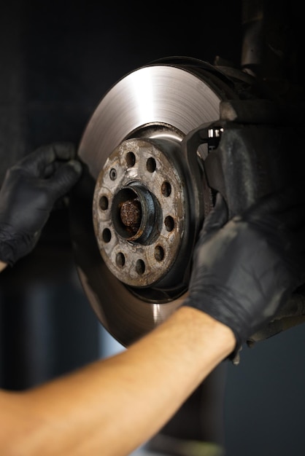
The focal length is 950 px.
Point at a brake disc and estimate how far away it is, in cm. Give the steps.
Position in the image: (144, 191)
Edges: (116, 337), (173, 57)
Size in pixels = √((173 − 116)² + (337 − 57)²) = 286 px
Real size ≈ 29.0 cm
Distance = focal length × real size / size in pixels = 950 × 29.0 / 286 = 96.3 cm
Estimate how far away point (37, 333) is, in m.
1.364
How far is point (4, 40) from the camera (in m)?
1.255
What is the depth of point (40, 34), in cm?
125.9
